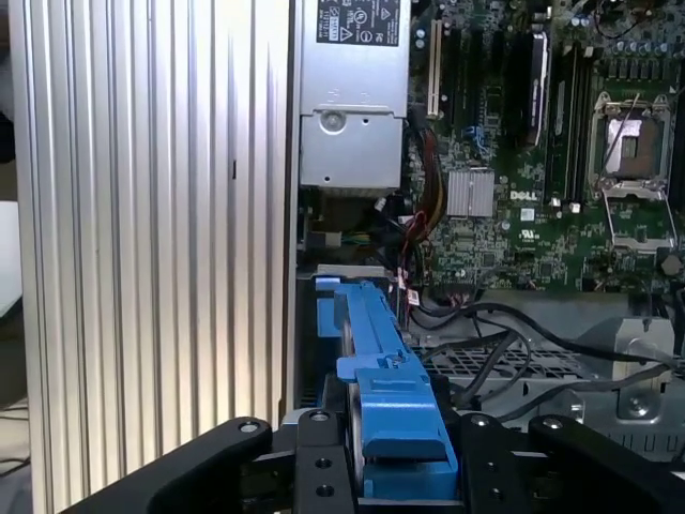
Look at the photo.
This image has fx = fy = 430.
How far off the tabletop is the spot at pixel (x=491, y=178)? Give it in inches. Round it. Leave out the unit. 1
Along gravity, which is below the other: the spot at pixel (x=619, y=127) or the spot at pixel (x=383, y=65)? spot at pixel (x=619, y=127)
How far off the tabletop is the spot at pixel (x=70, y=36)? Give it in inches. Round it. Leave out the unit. 0
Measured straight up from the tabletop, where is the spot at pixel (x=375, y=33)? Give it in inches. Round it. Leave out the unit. 7
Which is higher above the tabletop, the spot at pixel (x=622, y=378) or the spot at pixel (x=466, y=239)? spot at pixel (x=622, y=378)
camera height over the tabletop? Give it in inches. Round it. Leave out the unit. 17
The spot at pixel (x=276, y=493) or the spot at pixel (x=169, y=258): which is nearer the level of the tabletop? spot at pixel (x=169, y=258)
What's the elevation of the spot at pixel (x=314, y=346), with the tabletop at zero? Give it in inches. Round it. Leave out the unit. 6
